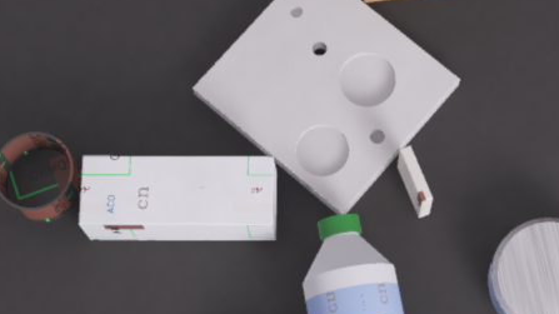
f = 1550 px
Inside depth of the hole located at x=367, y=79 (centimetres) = 0.7 centimeters
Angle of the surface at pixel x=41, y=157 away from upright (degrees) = 89 deg
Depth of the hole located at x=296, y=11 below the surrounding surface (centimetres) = 0.5 centimeters
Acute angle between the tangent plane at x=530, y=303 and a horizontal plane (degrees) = 0 deg
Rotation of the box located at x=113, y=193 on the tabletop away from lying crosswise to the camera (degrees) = 1 deg
